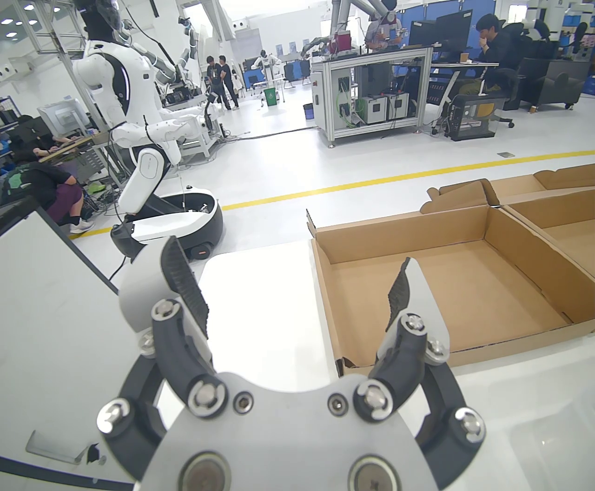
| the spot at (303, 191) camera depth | 210.5 centimetres |
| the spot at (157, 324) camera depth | 7.8 centimetres |
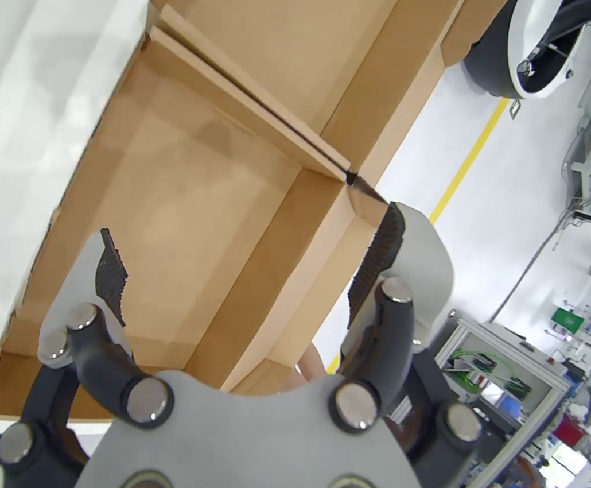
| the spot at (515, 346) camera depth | 241.7 centimetres |
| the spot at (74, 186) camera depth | 20.0 centimetres |
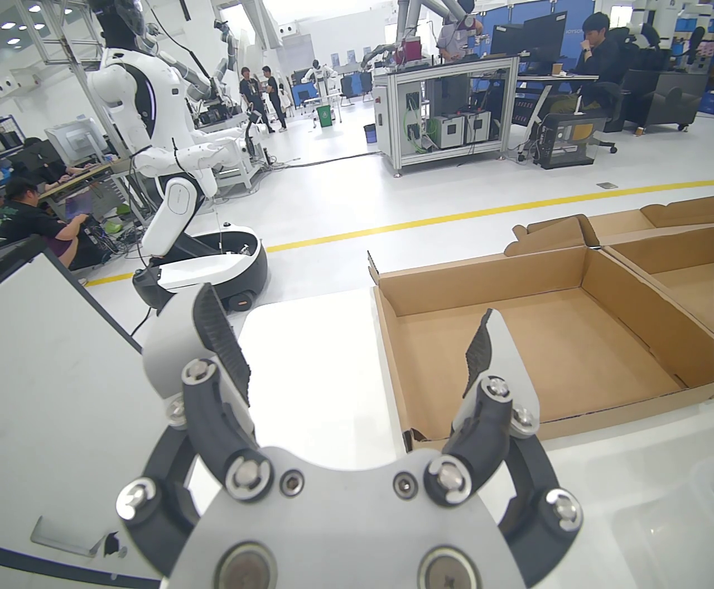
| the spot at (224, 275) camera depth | 141.1 centimetres |
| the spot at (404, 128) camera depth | 264.5 centimetres |
